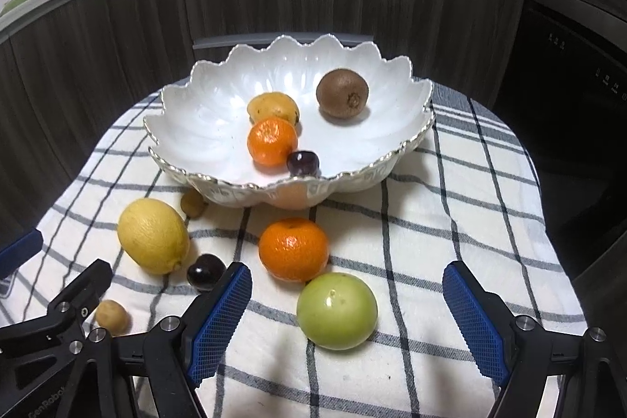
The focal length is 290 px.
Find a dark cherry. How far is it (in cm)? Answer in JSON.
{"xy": [207, 270], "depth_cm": 17.1}
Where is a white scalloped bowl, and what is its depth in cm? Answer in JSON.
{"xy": [202, 126], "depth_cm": 29.6}
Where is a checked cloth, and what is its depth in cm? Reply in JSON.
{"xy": [407, 399], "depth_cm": 13.4}
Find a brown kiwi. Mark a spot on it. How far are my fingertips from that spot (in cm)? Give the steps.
Where the fingertips would meet: at (346, 263), depth: about 12.9 cm
Brown kiwi: at (341, 91), depth: about 28.8 cm
Forward = object depth - fingertip depth = 28.8 - 12.9 = 15.9 cm
Right of the fingertips: about -0.4 cm
Down from the fingertips: about -13.5 cm
Straight-line distance = sqrt(forward^2 + right^2 + down^2) = sqrt(15.9^2 + (-0.4)^2 + (-13.5)^2) = 20.9 cm
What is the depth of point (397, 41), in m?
0.738
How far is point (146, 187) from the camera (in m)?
0.249
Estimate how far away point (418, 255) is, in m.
0.211
